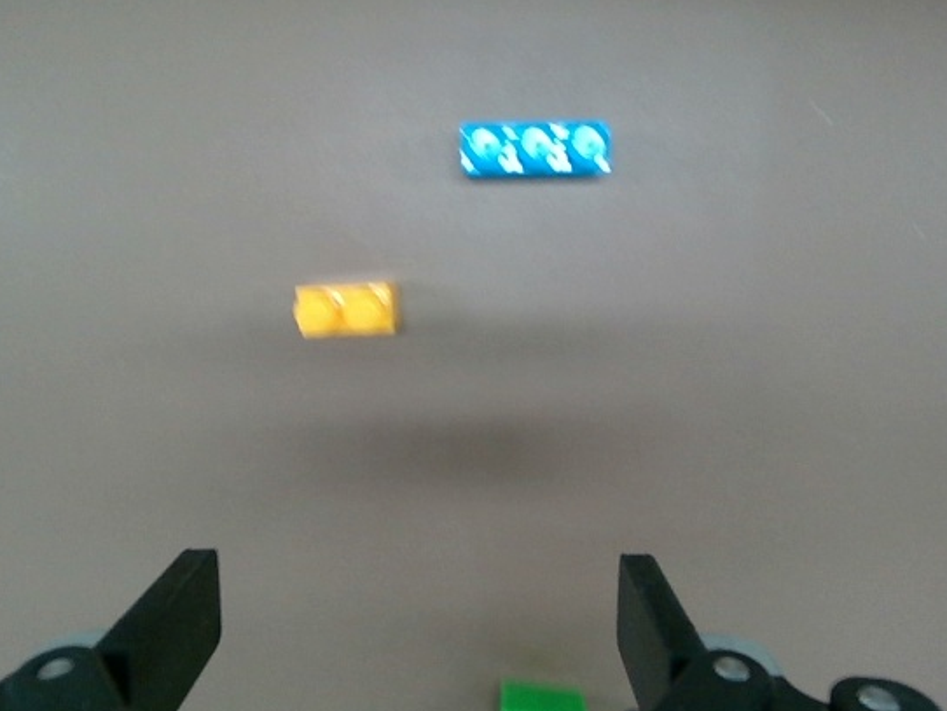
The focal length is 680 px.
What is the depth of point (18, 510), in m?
0.513
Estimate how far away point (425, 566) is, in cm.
50.9
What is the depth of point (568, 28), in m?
0.458
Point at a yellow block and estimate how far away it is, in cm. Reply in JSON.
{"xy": [346, 310], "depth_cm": 44.0}
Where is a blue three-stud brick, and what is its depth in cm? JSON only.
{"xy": [535, 152], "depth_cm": 42.3}
